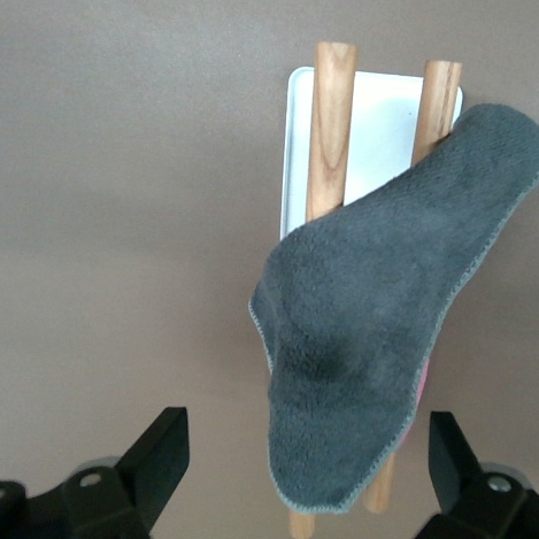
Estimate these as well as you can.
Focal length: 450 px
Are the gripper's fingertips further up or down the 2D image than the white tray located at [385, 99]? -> down
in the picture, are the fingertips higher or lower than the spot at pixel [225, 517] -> higher
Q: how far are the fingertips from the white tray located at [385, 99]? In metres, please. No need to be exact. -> 0.21 m
